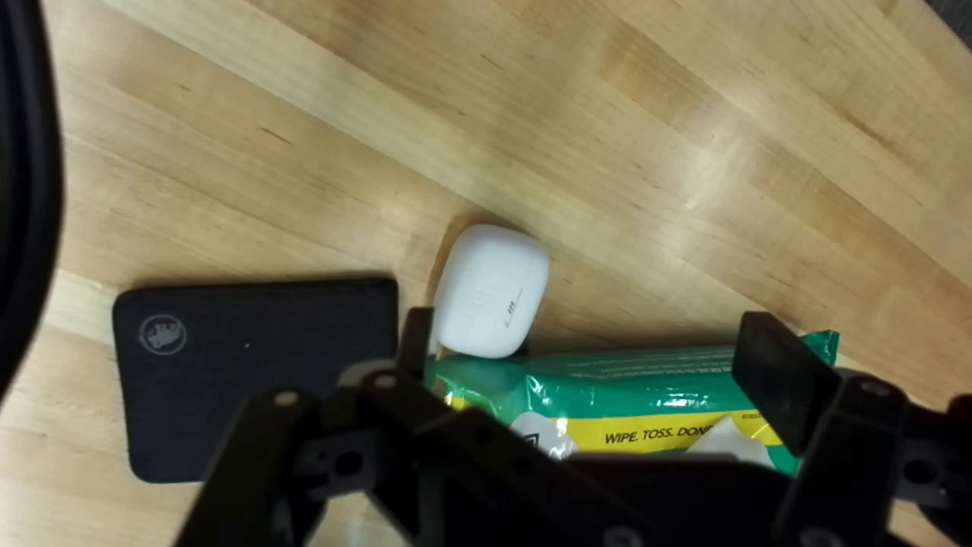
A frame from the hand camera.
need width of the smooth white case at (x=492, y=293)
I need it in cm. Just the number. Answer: 4.7
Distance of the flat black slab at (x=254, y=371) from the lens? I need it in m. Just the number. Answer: 0.250
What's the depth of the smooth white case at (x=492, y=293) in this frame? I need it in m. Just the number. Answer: 0.249
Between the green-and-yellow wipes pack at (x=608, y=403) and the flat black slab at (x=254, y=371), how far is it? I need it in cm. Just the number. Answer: 16.3
